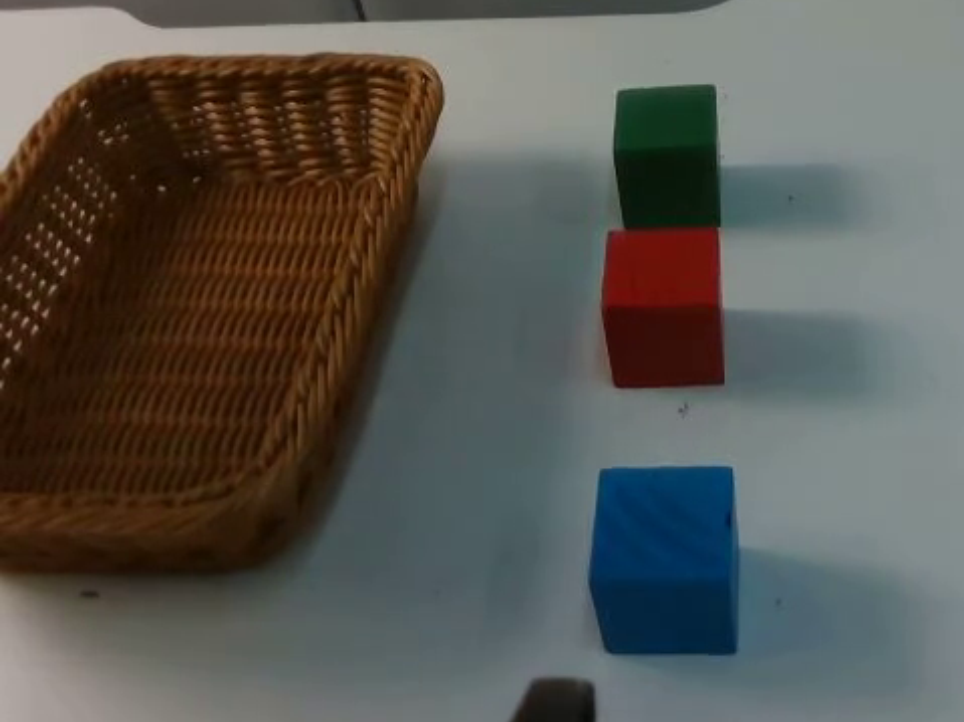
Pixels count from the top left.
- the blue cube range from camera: 419 mm
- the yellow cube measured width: No yellow cube visible
